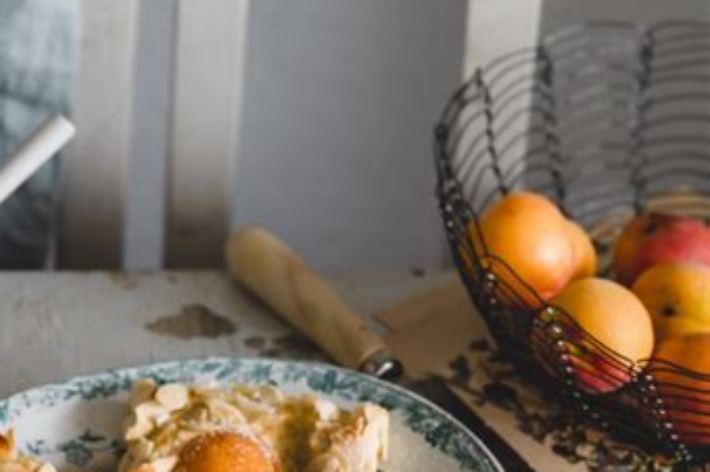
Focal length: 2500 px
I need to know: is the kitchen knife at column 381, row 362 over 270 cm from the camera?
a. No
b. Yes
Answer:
a.
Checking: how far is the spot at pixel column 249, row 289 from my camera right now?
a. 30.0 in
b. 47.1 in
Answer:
b.
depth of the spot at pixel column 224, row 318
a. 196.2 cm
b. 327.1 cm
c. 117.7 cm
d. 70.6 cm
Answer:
c.
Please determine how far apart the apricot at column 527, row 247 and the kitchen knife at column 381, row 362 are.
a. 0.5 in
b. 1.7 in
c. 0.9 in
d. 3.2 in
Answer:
d.
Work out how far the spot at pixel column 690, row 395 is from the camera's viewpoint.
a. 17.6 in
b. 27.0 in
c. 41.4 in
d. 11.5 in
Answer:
c.
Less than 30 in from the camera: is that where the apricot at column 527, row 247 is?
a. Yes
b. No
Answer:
b.
